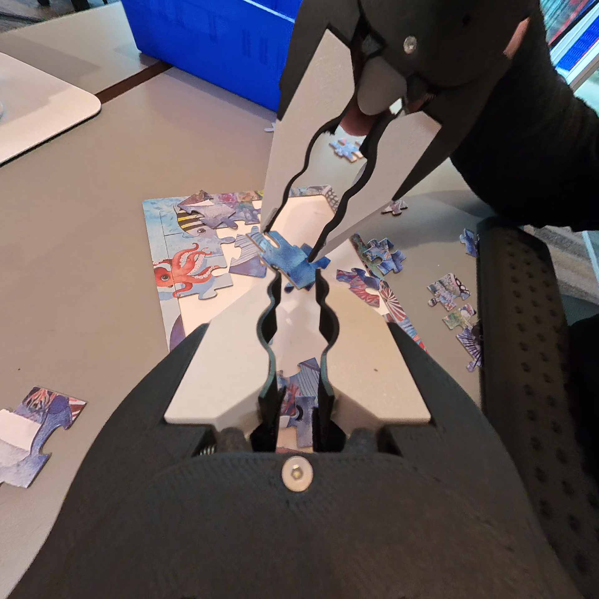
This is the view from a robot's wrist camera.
### Can you tell how far the spot at pixel (307, 79) is from the camera?
The spot at pixel (307, 79) sits about 121 millimetres away.

### Which has the lower depth value, the spot at pixel (397, 56) or the spot at pixel (475, 159)?
The spot at pixel (397, 56), I think.

### What is the distance between the camera and the spot at pixel (428, 304)?
Roughly 269 millimetres from the viewpoint.

### what is distance of the spot at pixel (513, 217) to the camera
That's 315 millimetres.

### what is distance of the spot at pixel (224, 182) to the camera
About 287 millimetres from the camera.

### Work out how far the spot at pixel (390, 275) is from the camera's viewpoint.
Around 277 millimetres.

### How far would I have to move to get from the spot at pixel (428, 304) to the spot at pixel (224, 182) in a straight line?
Looks like 264 millimetres.

